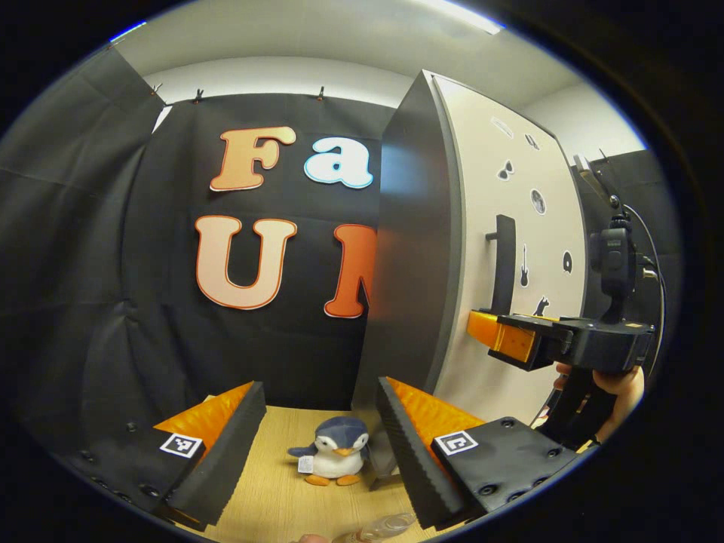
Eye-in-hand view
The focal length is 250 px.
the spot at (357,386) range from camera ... 58cm.
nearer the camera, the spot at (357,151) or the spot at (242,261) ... The spot at (242,261).
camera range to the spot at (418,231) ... 38cm.
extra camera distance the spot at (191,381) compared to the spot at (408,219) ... 21cm.
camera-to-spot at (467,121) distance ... 30cm.
